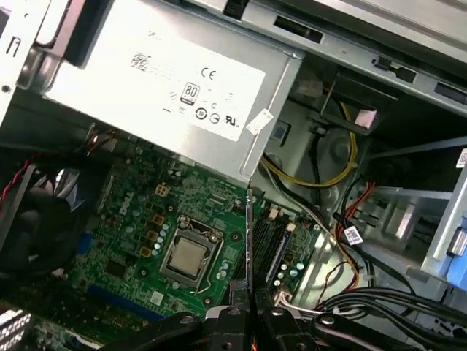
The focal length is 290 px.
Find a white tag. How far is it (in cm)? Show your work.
Pixel: (352, 234)
Edges: (349, 227), (357, 244)
Apparent size = sqrt((357 - 349)^2 + (244 - 227)^2) = 19 px
Actual size: about 1.4 cm
Depth = focal length * actual size / apparent size = 290 * 1.4 / 19 = 21.4 cm
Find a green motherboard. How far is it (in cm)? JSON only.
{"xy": [163, 245], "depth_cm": 30.7}
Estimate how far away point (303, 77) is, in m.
0.218
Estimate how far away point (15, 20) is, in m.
0.155
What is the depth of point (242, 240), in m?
0.305
